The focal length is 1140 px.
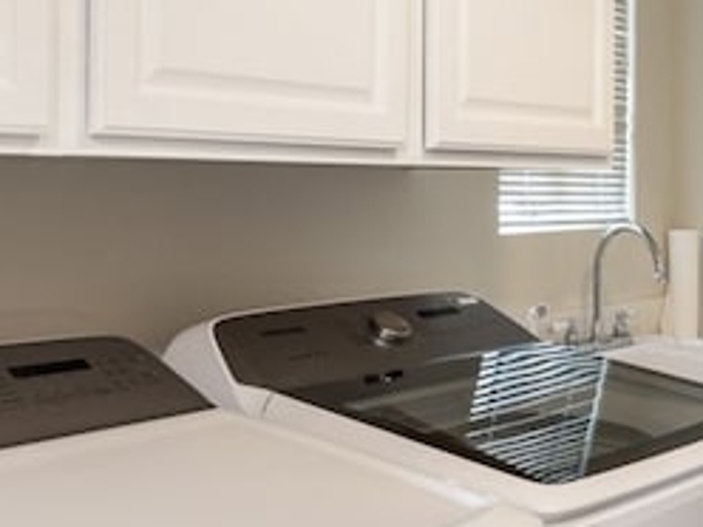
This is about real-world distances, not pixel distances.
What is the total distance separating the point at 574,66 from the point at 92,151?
0.90m

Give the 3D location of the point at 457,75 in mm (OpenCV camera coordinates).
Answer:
(158, -281, 1689)

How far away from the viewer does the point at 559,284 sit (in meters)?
2.64

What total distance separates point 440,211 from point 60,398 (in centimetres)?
101

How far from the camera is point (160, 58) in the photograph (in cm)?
133

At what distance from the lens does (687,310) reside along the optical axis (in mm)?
2853

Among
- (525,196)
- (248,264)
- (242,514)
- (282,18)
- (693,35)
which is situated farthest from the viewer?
(693,35)

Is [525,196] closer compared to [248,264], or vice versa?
[248,264]

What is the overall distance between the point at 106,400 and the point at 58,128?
386 mm

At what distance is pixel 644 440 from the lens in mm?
1574

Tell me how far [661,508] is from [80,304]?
2.82 feet

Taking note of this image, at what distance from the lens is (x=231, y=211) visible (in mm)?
1897

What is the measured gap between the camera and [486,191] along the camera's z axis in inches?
94.7

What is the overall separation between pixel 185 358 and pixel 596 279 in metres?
1.23

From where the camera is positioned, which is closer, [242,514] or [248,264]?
[242,514]

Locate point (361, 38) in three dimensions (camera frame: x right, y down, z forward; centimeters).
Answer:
(1, -31, 155)

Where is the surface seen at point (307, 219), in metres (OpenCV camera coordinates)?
(-0.07, -0.08, 2.02)

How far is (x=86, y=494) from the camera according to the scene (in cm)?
123

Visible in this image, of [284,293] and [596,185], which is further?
[596,185]

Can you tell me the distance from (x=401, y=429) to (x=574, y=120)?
67 cm

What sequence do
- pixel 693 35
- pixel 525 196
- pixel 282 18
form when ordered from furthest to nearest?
pixel 693 35 > pixel 525 196 > pixel 282 18

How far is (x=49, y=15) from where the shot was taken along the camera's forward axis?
4.10 feet

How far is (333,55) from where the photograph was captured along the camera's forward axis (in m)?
1.52
